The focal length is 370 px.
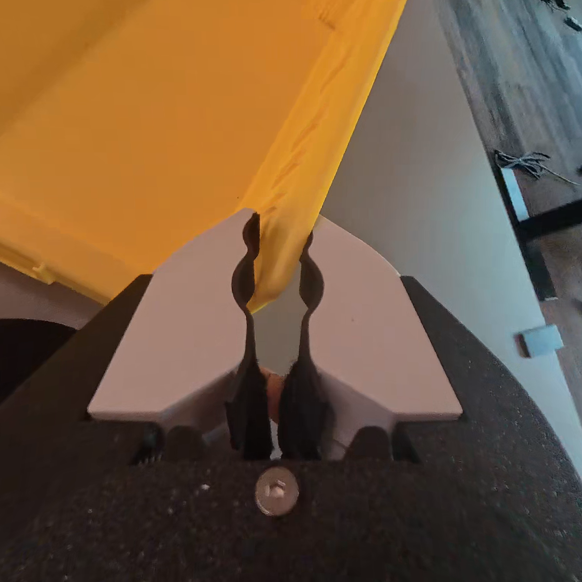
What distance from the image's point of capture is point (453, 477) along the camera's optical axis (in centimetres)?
6.1

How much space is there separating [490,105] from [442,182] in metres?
1.713

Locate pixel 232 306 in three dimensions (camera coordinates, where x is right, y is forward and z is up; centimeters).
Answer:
(-1.4, 8.7, -0.2)

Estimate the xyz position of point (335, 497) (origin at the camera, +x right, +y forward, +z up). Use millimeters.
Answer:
(6, 55, -27)

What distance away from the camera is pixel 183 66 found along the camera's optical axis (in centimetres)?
20.8

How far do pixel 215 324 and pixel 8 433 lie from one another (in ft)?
0.127

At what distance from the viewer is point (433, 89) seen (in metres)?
0.318

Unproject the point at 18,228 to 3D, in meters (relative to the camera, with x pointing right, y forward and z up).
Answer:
(-0.090, 0.117, 0.022)

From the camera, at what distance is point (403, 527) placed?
0.172 feet

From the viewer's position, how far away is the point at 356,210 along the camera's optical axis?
0.252 m

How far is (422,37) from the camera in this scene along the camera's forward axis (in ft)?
1.081

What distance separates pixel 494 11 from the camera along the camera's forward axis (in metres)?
1.815

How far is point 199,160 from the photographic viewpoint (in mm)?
203

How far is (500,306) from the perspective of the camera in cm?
29.4
